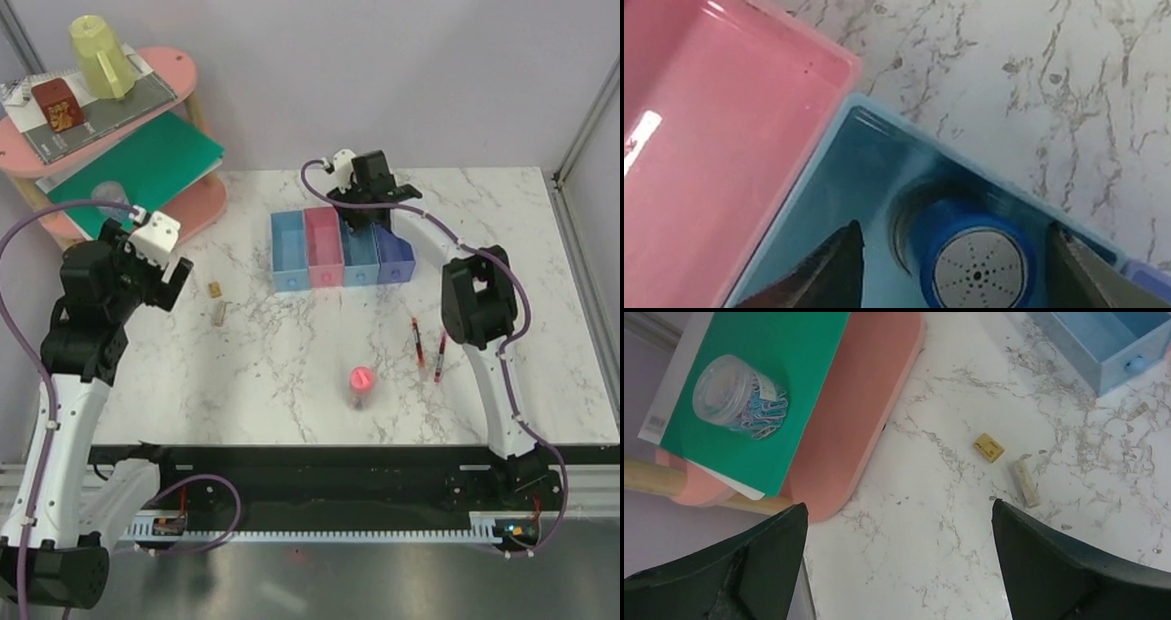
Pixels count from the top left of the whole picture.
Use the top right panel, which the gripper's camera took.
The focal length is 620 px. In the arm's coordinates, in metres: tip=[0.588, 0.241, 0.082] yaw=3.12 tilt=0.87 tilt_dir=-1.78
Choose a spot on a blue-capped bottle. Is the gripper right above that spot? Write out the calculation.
Blue-capped bottle: at (980, 271)
Spot straight below the gripper: (953, 243)
Error right in the picture ≈ 0.004 m
Error up in the picture ≈ -0.005 m
Picture right, in the arm's axes = (cos(yaw), sin(yaw)) = (cos(3.12), sin(3.12)) = (-1.000, 0.022)
Picture up, in the arm's axes = (-sin(yaw), cos(yaw)) = (-0.022, -1.000)
Move = error right × picture right + error up × picture up = 0.004 × (-1.000, 0.022) + (-0.005) × (-0.022, -1.000) = (-0.004, 0.005) m
Target = tip + move = (0.588, 0.241) + (-0.004, 0.005) = (0.584, 0.246) m
Length of the move = √((-0.004)² + 0.005²) = 0.006 m
Lined up (within 0.02 m)? 0.006 < 0.02, so yes
